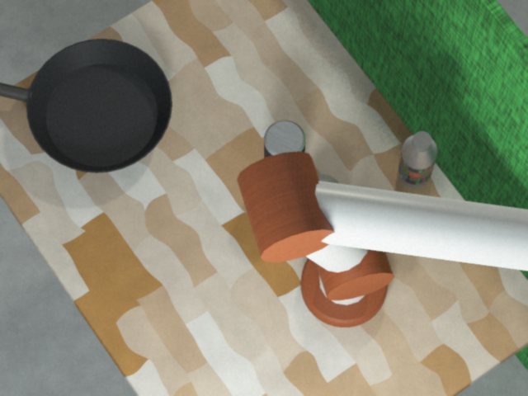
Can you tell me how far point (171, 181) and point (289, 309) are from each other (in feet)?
0.958

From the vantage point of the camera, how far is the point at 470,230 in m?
2.153

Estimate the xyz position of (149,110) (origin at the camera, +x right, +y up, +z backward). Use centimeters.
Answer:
(-19.0, 14.6, -272.3)

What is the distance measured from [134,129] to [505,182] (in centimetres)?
66.1

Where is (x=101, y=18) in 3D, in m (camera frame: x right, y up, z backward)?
(-0.366, 0.405, -3.685)

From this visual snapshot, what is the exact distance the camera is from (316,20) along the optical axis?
2.783m

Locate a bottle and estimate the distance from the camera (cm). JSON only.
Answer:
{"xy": [417, 160], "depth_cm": 258.0}

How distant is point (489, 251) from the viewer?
216.1 cm

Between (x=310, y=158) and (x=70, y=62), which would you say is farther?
(x=70, y=62)

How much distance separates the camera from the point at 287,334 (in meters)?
2.595

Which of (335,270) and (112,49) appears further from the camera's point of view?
(112,49)

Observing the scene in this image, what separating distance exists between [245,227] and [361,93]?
306 millimetres

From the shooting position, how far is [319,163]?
2694mm

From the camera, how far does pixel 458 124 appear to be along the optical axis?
2.903 m

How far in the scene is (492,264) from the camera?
7.163ft

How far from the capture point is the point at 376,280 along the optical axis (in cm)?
242.5

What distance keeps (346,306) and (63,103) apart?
590 millimetres

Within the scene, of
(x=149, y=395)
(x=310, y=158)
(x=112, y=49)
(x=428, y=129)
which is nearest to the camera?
(x=310, y=158)
